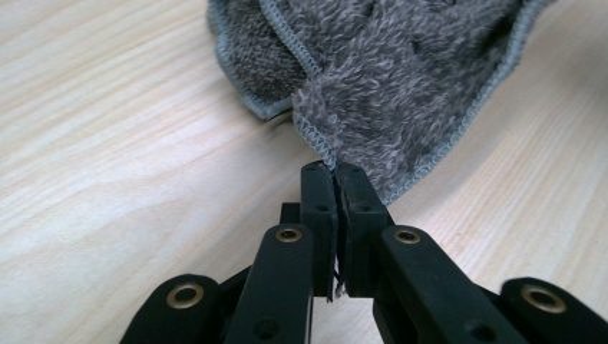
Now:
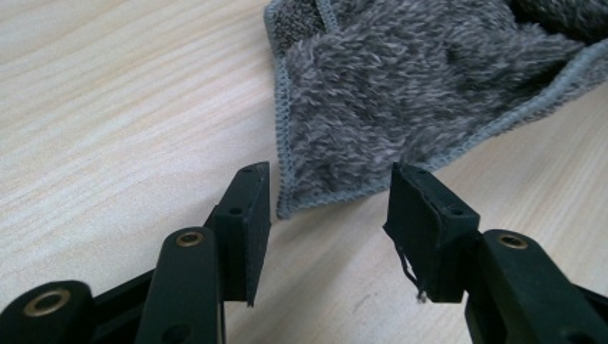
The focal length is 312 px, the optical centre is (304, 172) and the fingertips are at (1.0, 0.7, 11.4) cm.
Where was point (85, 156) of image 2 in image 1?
[24, 168]
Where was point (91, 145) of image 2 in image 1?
[29, 156]
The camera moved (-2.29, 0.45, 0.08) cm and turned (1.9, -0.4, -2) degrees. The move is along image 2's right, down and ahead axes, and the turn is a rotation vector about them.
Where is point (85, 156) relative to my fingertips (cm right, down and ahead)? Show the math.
Same point in image 1: (24, 168)
Lens distortion: small
With the camera's turn undone = (24, 168) rotated by (-1.9, 0.4, 2) degrees = (28, 169)
Parallax in x = 28 − 85 = -57 px
Pixels from centre = 28 − 304 = -276 px
Depth = (focal length × move right − pixels from centre × move ahead) ÷ parallax = (312 × (-2.29) − (-276) × 0.08) ÷ (-57) = (-714.48 − (-22.08)) ÷ (-57) = -692.4 ÷ (-57) = 12.1 cm
Right of the camera = (x − centre x) × depth ÷ focal length = (85 − 304) × 12.1 ÷ 312 = -8.5 cm
Down from the camera = (y − centre y) × depth ÷ focal length = (156 − 172) × 12.1 ÷ 312 = -0.6 cm
Offset = (right, down, depth) − fingertips = (-8.5, -0.6, 12.1) − (1.0, 0.7, 11.4) = (-9.5, -1.3, 0.7) cm
Between the fingers? no
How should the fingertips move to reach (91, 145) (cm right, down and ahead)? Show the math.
Same point in image 1: (29, 156)
Lens distortion: small
With the camera's turn undone = (29, 156) rotated by (-1.9, 0.4, 2) degrees = (34, 157)
Parallax in x = 34 − 91 = -57 px
Pixels from centre = 34 − 304 = -270 px
Depth = (focal length × move right − pixels from centre × move ahead) ÷ parallax = (312 × (-2.29) − (-270) × 0.08) ÷ (-57) = (-714.48 − (-21.6)) ÷ (-57) = -692.88 ÷ (-57) = 12.2 cm
Right of the camera = (x − centre x) × depth ÷ focal length = (91 − 304) × 12.2 ÷ 312 = -8.3 cm
Down from the camera = (y − centre y) × depth ÷ focal length = (145 − 172) × 12.2 ÷ 312 = -1.1 cm
Offset = (right, down, depth) − fingertips = (-8.3, -1.1, 12.2) − (1.0, 0.7, 11.4) = (-9.3, -1.8, 0.8) cm
Between the fingers? no
